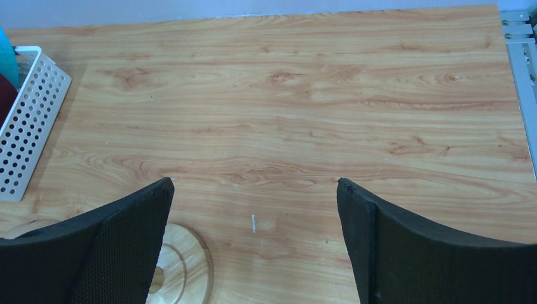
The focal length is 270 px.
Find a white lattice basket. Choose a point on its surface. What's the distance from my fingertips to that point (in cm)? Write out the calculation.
Where the fingertips would meet: pixel (254, 186), depth ~ 14.9 cm
White lattice basket: pixel (26, 126), depth ~ 49.0 cm
Forward = object depth - fingertip depth = 49.0 - 14.9 = 34.1 cm
Right of the fingertips ~ -43.0 cm
Down from the fingertips ~ -6.2 cm
Straight-line distance = sqrt(forward**2 + right**2 + down**2) = sqrt(34.1**2 + (-43.0)**2 + (-6.2)**2) = 55.2 cm
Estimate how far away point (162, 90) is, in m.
0.526
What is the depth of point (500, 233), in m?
0.344
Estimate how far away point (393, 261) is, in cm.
8.4
